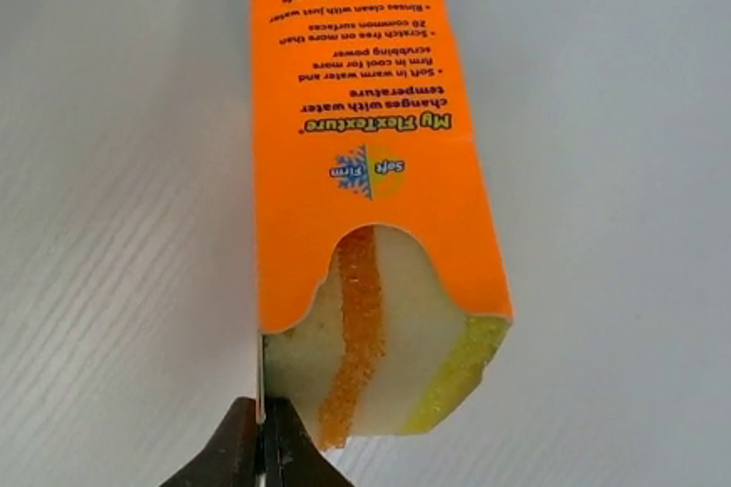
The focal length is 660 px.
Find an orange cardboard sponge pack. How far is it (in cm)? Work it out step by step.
Location: (383, 288)
Opposite edges: (255, 182), (484, 184)
Size in pixels = sqrt((484 - 255)^2 + (184 - 182)^2) = 229 px
Physical size: about 4.5 cm
Depth = focal length * physical size / size in pixels = 660 * 4.5 / 229 = 13.0 cm
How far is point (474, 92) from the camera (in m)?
0.234
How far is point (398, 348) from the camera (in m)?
0.125
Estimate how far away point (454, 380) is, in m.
0.136
